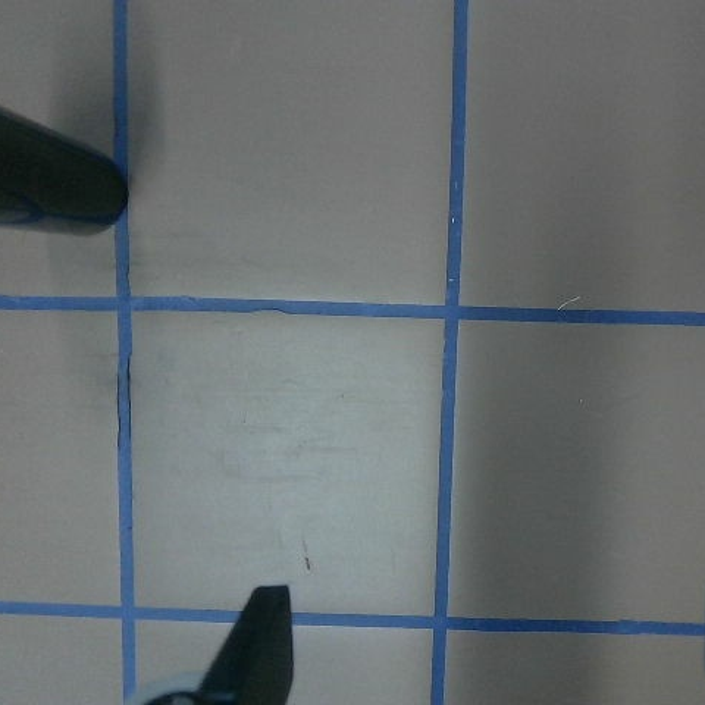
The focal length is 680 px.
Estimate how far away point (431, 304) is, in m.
0.499
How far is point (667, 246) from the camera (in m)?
0.494
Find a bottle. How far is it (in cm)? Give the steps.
Position in the image: (34, 179)
Endpoints: (38, 229), (49, 129)
Span in pixels = sqrt((49 - 38)^2 + (229 - 129)^2) = 101 px
True span ≈ 6.1 cm
Distance from the camera = focal length * true span / span in pixels = 680 * 6.1 / 101 = 41.1 cm
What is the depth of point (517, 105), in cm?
48.4
